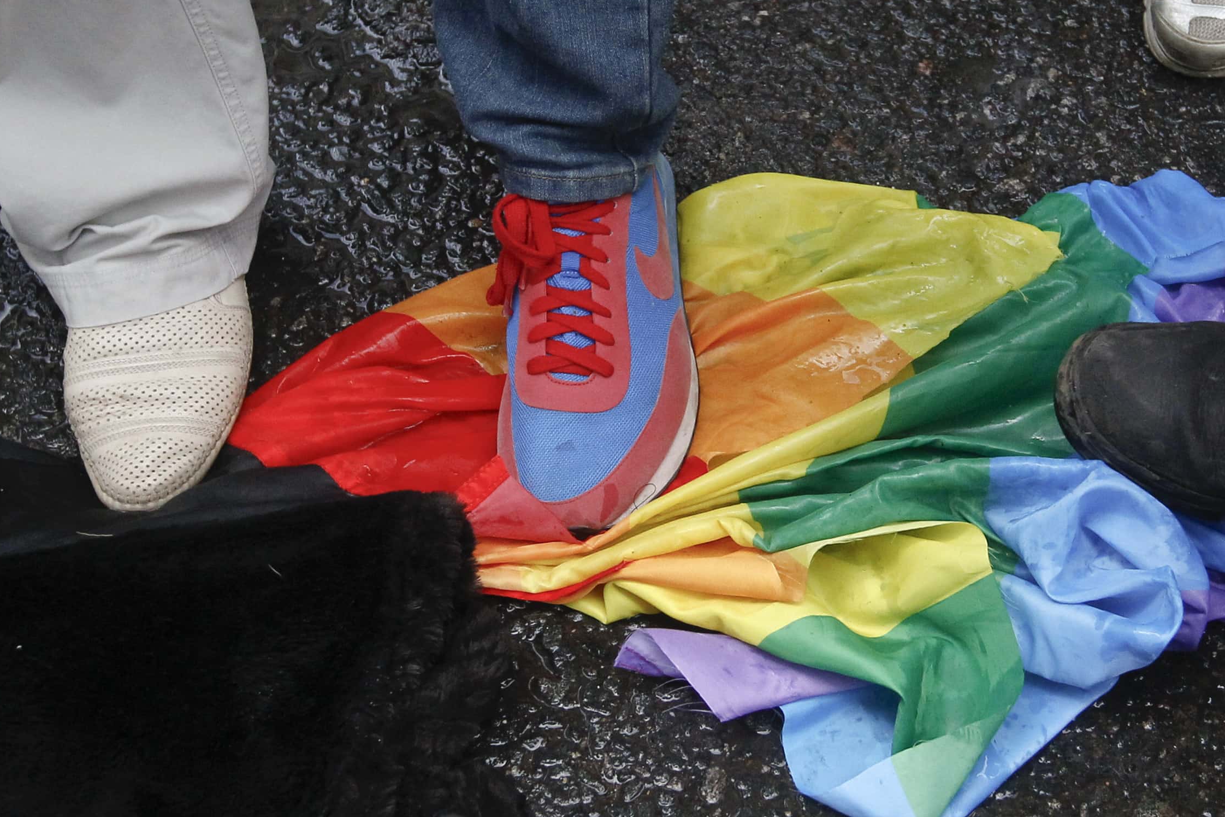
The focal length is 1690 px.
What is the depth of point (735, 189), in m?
0.97
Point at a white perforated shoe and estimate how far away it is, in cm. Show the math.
Position in the image: (158, 397)
Edges: (96, 496), (240, 278)
Size in the image = sqrt((240 - 96)^2 + (496 - 278)^2) = 261 px
True size: about 13.3 cm
Distance from the camera = focal length * true size / size in the image = 1690 * 13.3 / 261 = 86.1 cm
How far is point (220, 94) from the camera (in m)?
0.87
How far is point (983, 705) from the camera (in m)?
0.77
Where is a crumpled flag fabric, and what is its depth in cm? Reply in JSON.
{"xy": [901, 459], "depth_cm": 85.7}
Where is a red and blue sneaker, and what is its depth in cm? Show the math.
Position in the image: (586, 366)
Edges: (563, 538), (662, 159)
Size in the image = sqrt((662 - 563)^2 + (538 - 159)^2) = 392 px
True size: about 20.0 cm
Distance from the camera = focal length * true size / size in the image = 1690 * 20.0 / 392 = 86.2 cm
